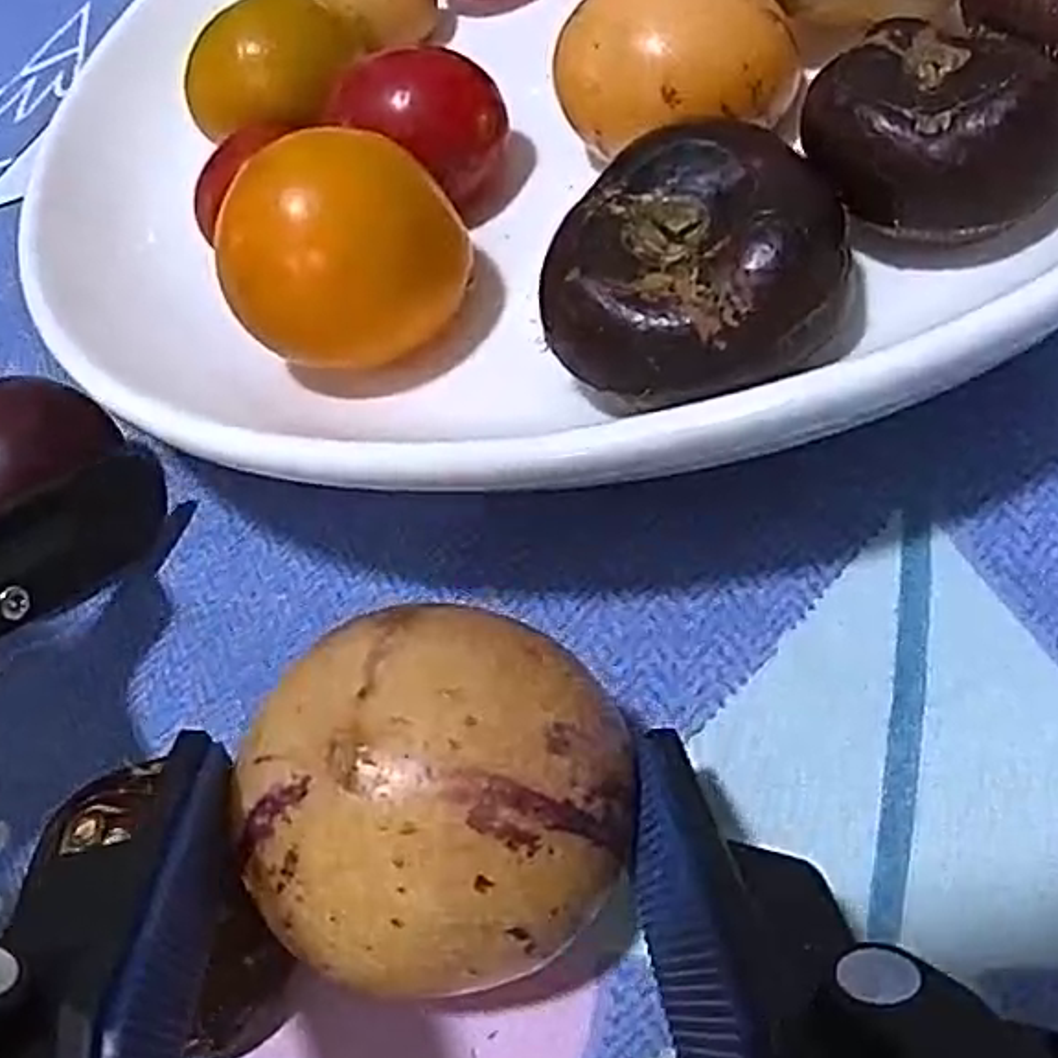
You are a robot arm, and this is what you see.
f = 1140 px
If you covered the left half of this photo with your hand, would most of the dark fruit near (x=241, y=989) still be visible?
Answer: No.
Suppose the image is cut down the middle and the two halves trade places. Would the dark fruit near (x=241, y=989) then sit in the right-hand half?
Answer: Yes.
